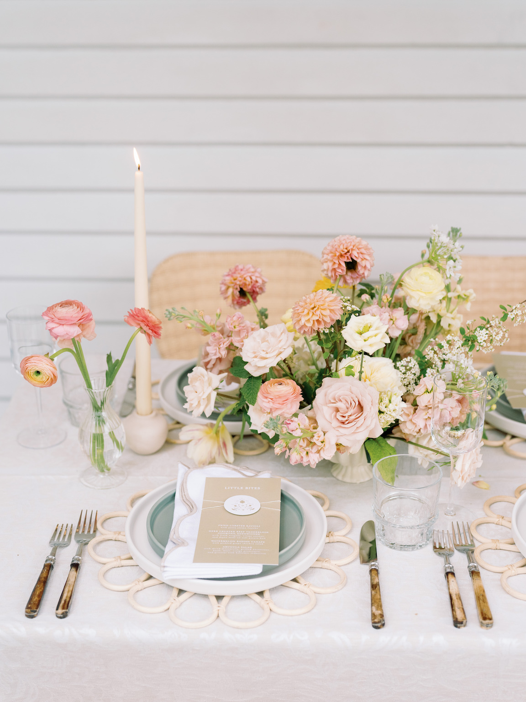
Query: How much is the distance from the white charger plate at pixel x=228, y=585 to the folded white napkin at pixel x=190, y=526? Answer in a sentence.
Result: distance from the white charger plate at pixel x=228, y=585 to the folded white napkin at pixel x=190, y=526 is roughly 0.13 m
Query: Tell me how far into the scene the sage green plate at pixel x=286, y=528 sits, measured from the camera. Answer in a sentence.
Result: The sage green plate at pixel x=286, y=528 has a depth from the camera of 1.35 m.
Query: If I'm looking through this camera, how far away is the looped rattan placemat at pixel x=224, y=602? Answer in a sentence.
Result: From the look of it, the looped rattan placemat at pixel x=224, y=602 is 1.23 m from the camera.
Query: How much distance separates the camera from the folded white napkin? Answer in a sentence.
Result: The folded white napkin lies at roughly 1.32 m from the camera.
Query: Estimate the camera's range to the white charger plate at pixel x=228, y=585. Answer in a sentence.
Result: Along the camera's viewing axis, the white charger plate at pixel x=228, y=585 is 1.23 m out.
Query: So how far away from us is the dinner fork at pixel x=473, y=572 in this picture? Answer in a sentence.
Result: The picture puts the dinner fork at pixel x=473, y=572 at a depth of 1.27 m.
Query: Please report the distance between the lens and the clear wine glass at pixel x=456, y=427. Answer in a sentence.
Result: The camera is separated from the clear wine glass at pixel x=456, y=427 by 1.37 m.
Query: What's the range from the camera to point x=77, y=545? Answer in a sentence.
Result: Along the camera's viewing axis, point x=77, y=545 is 1.34 m out.
